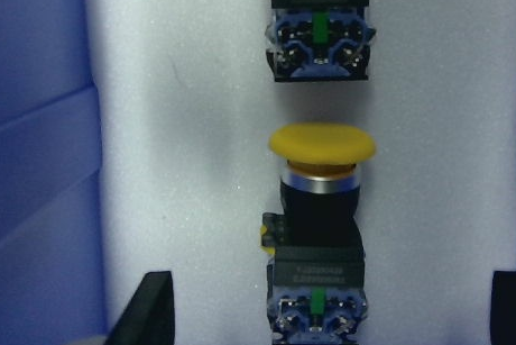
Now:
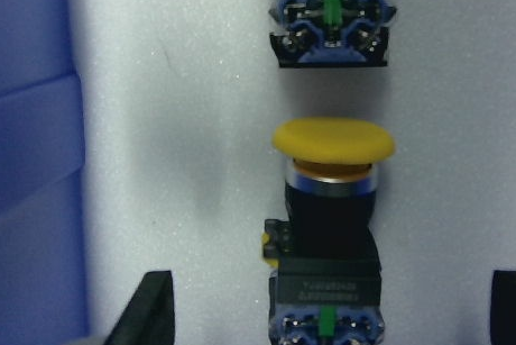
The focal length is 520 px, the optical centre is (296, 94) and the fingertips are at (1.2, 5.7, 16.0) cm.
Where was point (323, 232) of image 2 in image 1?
[314, 224]
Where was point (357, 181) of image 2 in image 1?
[343, 179]
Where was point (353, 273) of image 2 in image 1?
[340, 259]
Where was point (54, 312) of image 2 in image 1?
[73, 301]
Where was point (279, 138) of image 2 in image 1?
[275, 142]
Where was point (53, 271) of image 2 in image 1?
[76, 261]
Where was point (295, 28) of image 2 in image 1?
[288, 48]
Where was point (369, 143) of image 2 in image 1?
[353, 146]
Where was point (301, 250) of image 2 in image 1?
[294, 239]
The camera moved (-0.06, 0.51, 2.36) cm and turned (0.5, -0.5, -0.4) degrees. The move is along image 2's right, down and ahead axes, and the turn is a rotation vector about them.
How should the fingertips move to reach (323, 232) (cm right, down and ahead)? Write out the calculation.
In image 1: (314, 224)
Lens distortion: small
Corrected for the turn = (314, 224) rotated by (-0.5, 0.5, 0.4) degrees = (318, 229)
Shift in x = 318 - 323 = -5 px, too small to triangulate
Estimated depth ≈ 16.1 cm
Right of the camera = (x - centre x) × depth / focal length = (323 - 296) × 16.1 / 520 = 0.8 cm
Down from the camera = (y - centre y) × depth / focal length = (232 - 94) × 16.1 / 520 = 4.3 cm
From the fingertips = (right, down, depth) - fingertips = (0.8, 4.3, 16.1) - (1.2, 5.7, 16.0) = (-0.4, -1.4, 0.1) cm
Would the fingertips close on that exact spot? maybe
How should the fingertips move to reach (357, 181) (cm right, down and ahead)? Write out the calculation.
In image 1: (343, 179)
Lens distortion: small
Corrected for the turn = (343, 179) rotated by (-0.5, 0.5, 0.4) degrees = (347, 184)
Shift in x = 347 - 357 = -10 px
Pixels from centre = 347 - 296 = 51 px
Depth = (focal length × move right - pixels from centre × move ahead) / shift = (520 × (-0.06) - 51 × 2.36) / (-10) = (-31.2 - 120.36) / (-10) = -151.56 / (-10) = 15.2 cm
Right of the camera = (x - centre x) × depth / focal length = (357 - 296) × 15.2 / 520 = 1.8 cm
Down from the camera = (y - centre y) × depth / focal length = (181 - 94) × 15.2 / 520 = 2.5 cm
From the fingertips = (right, down, depth) - fingertips = (1.8, 2.5, 15.2) - (1.2, 5.7, 16.0) = (0.6, -3.2, -0.8) cm
Would the fingertips close on that exact spot? no
